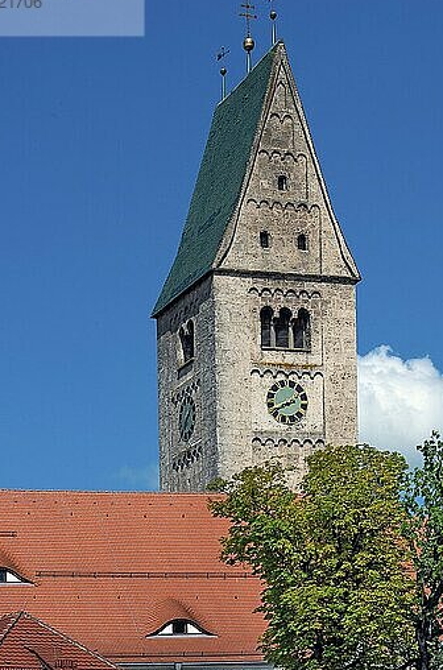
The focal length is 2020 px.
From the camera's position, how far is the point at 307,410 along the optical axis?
6952 centimetres

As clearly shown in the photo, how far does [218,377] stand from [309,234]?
654cm

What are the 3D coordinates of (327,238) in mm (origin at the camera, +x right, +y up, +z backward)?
(3755, 3429, -71465)

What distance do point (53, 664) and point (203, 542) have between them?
18.6m

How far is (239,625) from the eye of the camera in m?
53.9

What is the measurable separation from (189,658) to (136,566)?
3.59 meters

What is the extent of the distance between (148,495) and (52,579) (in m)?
4.35

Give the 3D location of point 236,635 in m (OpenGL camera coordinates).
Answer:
(0.40, -7.96, -53.57)

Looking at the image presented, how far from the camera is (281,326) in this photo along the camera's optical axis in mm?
70454

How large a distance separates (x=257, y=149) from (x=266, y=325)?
629 cm

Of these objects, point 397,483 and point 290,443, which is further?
point 290,443

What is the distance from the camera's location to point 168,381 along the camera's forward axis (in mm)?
73426

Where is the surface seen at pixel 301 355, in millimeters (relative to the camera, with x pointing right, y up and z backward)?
(2763, -708, -69958)

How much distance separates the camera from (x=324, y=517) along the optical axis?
4436 cm

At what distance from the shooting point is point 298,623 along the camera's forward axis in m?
43.2

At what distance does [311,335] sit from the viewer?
7027 cm

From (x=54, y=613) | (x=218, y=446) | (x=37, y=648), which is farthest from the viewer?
(x=218, y=446)

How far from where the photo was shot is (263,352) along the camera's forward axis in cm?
6939

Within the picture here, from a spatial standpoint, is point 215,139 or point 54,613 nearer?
point 54,613

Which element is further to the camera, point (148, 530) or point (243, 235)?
point (243, 235)

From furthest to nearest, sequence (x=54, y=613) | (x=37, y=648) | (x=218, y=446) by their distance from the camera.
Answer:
(x=218, y=446)
(x=54, y=613)
(x=37, y=648)

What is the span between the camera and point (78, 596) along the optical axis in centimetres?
5404

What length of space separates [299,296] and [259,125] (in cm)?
621
